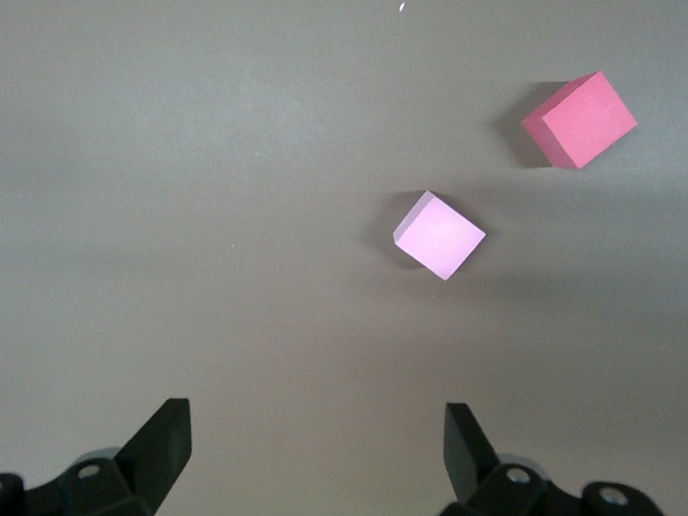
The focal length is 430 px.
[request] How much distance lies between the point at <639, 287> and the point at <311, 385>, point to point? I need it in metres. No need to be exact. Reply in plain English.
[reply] ~0.39 m
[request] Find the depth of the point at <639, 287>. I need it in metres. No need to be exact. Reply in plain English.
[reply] Around 0.47 m.
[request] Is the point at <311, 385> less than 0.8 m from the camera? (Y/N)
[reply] Y
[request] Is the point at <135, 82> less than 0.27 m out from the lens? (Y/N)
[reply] N
